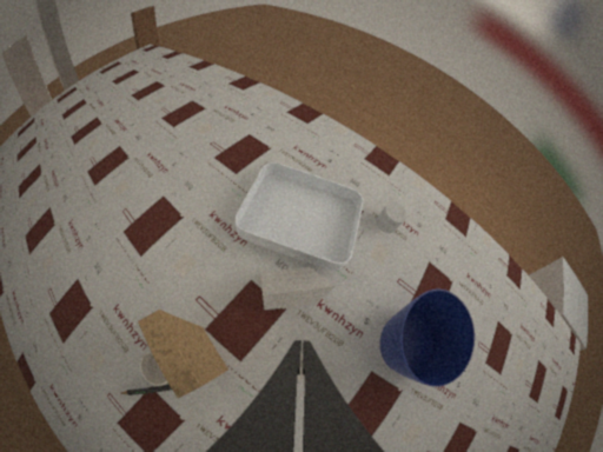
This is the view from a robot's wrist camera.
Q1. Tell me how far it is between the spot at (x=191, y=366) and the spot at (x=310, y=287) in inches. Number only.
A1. 5

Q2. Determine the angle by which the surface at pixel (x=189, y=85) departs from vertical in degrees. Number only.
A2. 90

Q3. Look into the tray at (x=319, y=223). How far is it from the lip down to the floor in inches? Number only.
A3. 1

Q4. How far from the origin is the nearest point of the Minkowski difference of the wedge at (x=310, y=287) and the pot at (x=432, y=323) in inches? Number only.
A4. 3

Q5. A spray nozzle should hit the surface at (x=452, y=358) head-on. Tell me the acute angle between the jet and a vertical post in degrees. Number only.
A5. 81

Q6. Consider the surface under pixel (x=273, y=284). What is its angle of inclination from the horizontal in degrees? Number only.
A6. 60

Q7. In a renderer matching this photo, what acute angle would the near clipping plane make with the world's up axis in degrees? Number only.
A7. 60

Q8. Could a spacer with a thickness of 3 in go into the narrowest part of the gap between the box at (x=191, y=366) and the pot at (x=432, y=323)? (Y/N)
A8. Y

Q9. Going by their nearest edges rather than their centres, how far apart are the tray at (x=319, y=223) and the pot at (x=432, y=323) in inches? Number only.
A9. 3

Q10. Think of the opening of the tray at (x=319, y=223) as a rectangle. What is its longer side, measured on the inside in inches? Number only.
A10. 6

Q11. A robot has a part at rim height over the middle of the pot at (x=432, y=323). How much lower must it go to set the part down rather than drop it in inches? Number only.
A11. 3

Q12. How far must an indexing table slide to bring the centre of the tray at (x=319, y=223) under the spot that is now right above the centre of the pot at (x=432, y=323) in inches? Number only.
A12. 9

